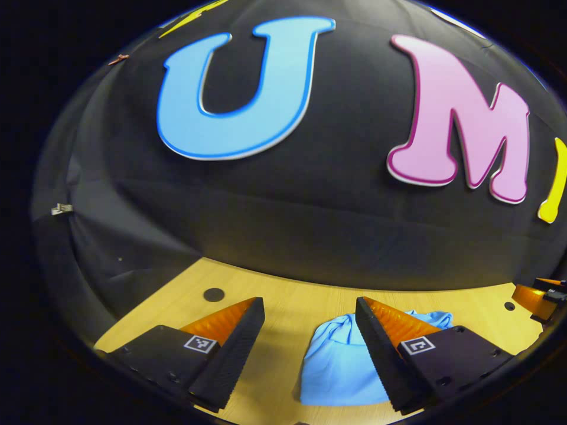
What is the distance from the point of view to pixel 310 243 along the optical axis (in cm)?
34.7

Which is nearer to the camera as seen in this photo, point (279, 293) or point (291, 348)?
point (291, 348)

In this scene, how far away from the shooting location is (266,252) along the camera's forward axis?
1.316 feet

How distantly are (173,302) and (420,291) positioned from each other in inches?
24.54

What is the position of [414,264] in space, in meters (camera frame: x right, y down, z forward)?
(0.262, 0.120, 0.303)

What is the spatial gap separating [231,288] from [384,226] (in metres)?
0.382

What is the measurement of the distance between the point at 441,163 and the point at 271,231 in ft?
1.057

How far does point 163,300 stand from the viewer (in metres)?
0.341

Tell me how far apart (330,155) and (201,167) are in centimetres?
22.8

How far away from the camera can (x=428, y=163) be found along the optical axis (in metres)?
0.203

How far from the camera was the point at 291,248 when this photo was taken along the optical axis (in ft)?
1.215

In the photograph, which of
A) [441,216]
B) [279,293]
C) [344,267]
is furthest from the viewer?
[279,293]

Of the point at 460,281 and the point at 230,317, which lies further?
the point at 460,281

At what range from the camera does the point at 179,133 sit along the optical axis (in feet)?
0.938

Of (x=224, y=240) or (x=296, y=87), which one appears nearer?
(x=296, y=87)

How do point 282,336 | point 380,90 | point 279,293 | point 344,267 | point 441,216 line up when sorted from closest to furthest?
point 380,90 < point 441,216 < point 282,336 < point 344,267 < point 279,293

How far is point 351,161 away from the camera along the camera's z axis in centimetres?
24.5

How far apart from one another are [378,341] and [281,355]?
27.0 cm

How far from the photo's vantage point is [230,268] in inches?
20.00

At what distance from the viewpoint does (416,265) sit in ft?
0.999

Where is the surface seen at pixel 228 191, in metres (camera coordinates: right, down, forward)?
(-0.101, -0.043, 0.332)

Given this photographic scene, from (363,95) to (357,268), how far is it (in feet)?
1.169

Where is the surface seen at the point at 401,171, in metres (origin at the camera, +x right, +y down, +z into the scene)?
(0.165, -0.068, 0.225)
